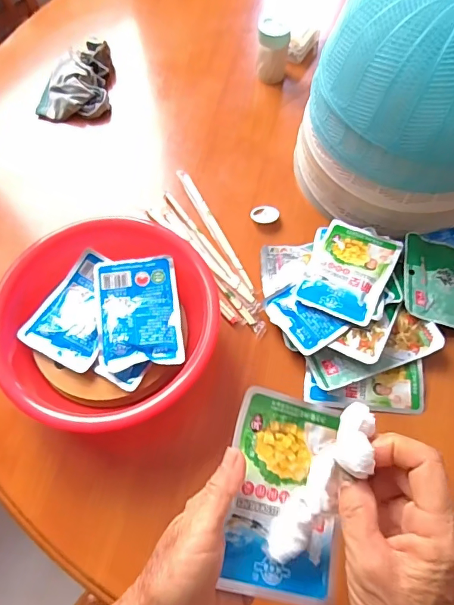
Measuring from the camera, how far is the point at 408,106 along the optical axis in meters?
0.420

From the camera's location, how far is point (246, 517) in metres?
0.296

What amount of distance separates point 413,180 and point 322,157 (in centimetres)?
10.9

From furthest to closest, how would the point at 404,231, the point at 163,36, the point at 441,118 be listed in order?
the point at 163,36
the point at 404,231
the point at 441,118

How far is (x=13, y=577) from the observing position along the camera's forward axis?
0.983 m

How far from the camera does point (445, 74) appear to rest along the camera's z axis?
1.299 ft

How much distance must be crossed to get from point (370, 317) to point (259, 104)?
385mm

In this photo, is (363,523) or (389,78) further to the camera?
(389,78)

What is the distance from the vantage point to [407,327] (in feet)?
1.651

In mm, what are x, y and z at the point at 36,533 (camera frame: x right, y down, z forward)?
(-187, 228, 442)

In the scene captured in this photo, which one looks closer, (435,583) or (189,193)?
(435,583)

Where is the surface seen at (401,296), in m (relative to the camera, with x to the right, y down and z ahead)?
(0.198, -0.006, 0.508)

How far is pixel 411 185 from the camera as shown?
1.608 ft

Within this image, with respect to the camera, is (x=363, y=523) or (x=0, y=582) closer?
(x=363, y=523)

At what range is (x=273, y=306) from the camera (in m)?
0.515

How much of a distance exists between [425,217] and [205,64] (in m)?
0.438

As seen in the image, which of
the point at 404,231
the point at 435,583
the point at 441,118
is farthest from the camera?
the point at 404,231

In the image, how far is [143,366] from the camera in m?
0.464

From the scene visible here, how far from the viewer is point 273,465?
312 mm

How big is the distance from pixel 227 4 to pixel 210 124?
0.908 ft

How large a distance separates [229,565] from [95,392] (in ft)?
0.774

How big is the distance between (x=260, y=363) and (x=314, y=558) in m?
0.233

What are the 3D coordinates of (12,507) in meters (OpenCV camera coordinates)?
(-0.215, 0.205, 0.450)
